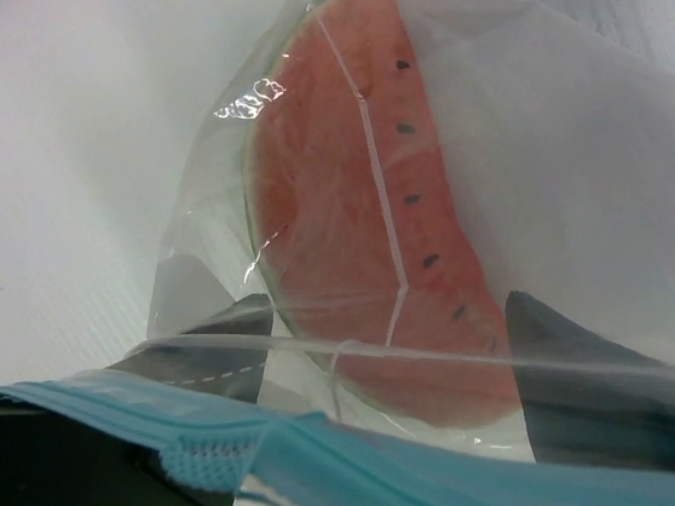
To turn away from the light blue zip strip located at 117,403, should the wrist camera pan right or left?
right

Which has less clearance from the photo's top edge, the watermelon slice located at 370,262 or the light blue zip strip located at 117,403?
the watermelon slice

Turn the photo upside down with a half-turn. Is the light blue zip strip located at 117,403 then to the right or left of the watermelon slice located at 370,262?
right

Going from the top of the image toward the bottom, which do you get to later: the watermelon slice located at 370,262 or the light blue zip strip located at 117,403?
the light blue zip strip

